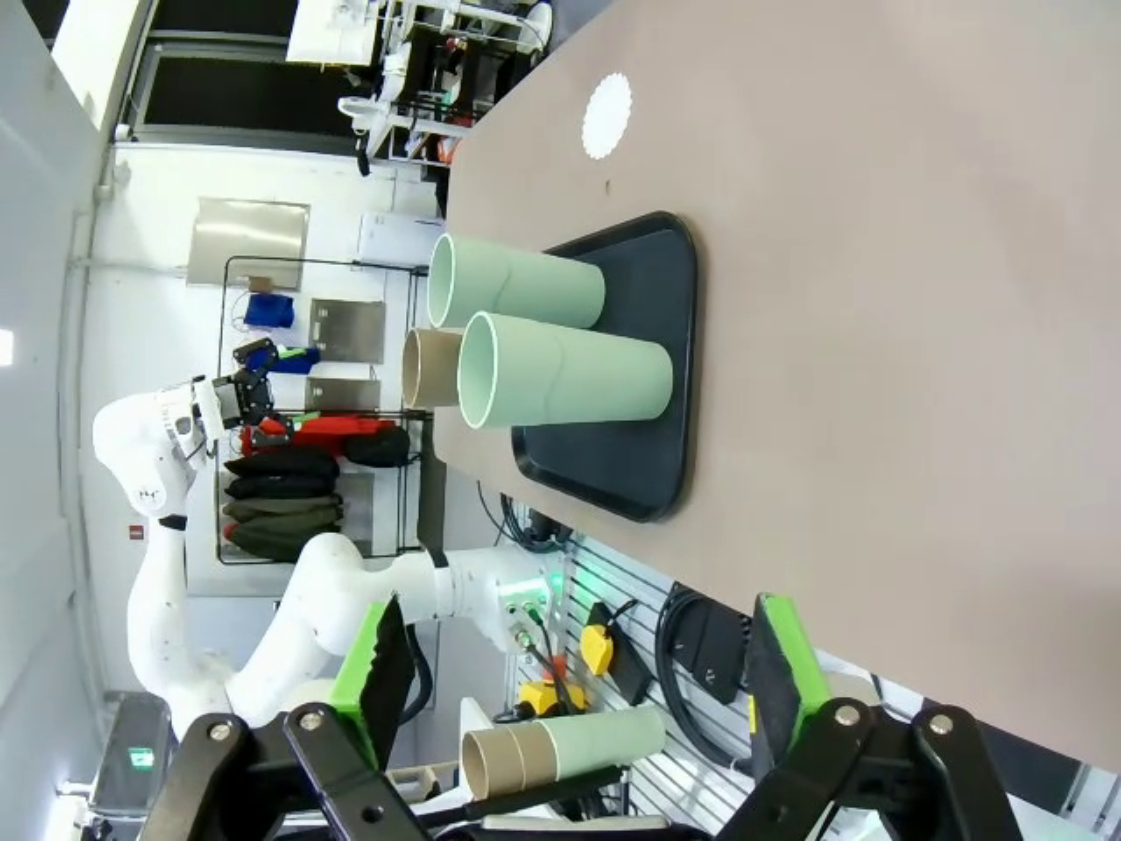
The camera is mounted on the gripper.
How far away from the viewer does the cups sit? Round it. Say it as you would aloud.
Forty-six centimetres
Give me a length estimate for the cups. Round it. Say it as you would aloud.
Seventeen centimetres
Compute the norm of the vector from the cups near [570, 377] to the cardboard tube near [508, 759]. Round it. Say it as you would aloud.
Forty-five centimetres
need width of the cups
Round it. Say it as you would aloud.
Seven centimetres
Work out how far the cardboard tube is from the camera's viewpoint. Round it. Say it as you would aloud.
Sixty-five centimetres
